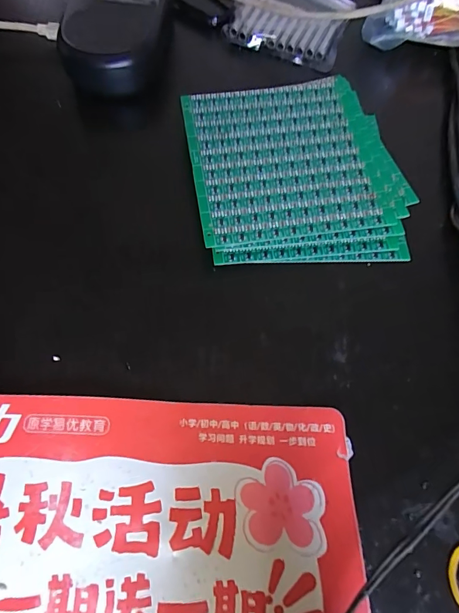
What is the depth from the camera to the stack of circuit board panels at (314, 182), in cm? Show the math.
Edge pixels: (195, 195), (416, 195)
Actual span across the line of sight ≈ 11.8 cm
Span in the image = 416 − 195 = 221 px
Focal length ≈ 390 px
Distance from the camera = focal length × actual span / span in the image = 390 × 11.8 / 221 = 20.8 cm
